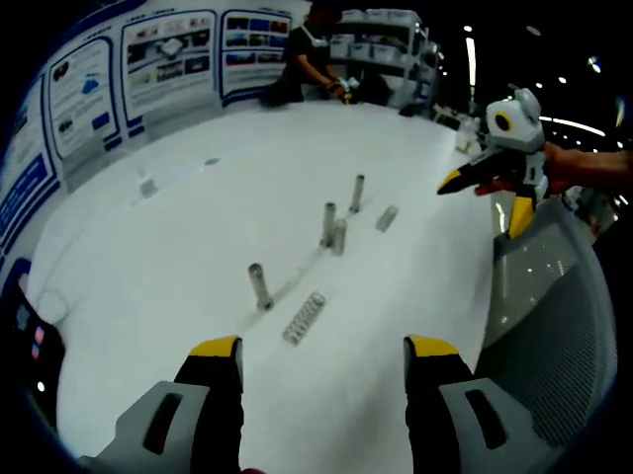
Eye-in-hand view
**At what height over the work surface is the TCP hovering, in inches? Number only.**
2.5

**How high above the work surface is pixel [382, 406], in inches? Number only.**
0.0

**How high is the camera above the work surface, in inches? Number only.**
7.3

